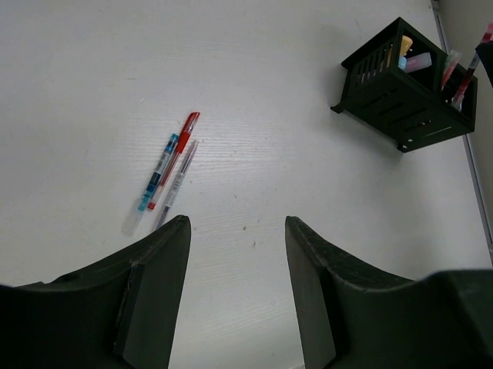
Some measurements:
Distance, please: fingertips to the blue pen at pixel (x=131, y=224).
Approximately 25.7 cm

